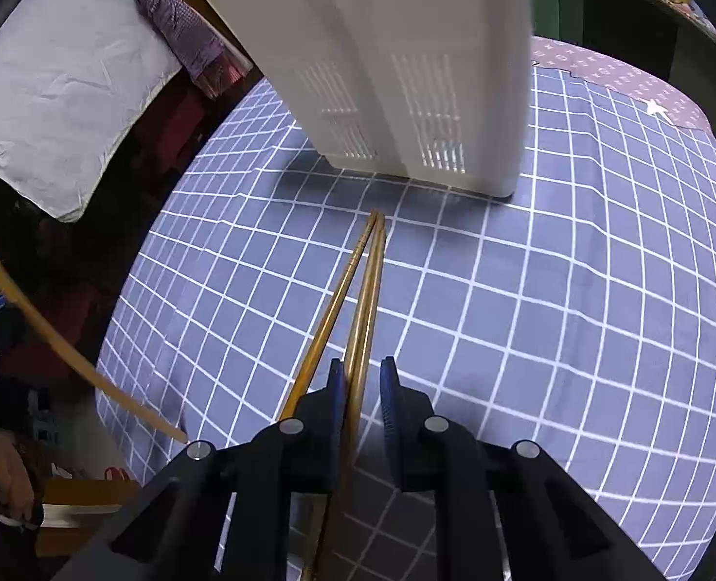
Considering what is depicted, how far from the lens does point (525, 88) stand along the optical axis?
0.279 feet

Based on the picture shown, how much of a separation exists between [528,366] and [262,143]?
287 mm

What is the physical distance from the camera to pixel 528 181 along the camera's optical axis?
0.504 feet

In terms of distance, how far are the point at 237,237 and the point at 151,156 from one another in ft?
3.82

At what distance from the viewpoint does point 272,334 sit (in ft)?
0.58

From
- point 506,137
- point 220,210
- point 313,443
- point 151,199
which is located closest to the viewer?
point 313,443

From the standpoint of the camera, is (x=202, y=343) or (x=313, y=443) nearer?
(x=313, y=443)

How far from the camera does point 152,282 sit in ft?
0.81

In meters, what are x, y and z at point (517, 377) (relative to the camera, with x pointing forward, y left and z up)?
(0.123, -0.075, -0.041)

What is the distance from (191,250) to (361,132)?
0.18 meters

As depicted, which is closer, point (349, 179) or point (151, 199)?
point (349, 179)

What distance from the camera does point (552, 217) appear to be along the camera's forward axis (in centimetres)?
14.1

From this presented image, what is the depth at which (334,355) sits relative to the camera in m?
0.16

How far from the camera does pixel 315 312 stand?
171 millimetres

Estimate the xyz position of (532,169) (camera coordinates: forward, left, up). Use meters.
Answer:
(0.156, -0.110, 0.077)

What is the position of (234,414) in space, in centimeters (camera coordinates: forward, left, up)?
(16.5, 7.8, -7.8)

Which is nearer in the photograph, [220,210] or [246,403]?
[246,403]

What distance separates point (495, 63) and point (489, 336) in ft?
0.40

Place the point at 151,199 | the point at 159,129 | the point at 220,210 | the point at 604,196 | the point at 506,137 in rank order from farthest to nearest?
1. the point at 151,199
2. the point at 159,129
3. the point at 220,210
4. the point at 604,196
5. the point at 506,137

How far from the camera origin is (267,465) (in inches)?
2.40

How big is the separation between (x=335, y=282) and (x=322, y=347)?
0.04m

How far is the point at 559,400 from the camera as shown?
111 mm

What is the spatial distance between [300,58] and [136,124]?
1.19m
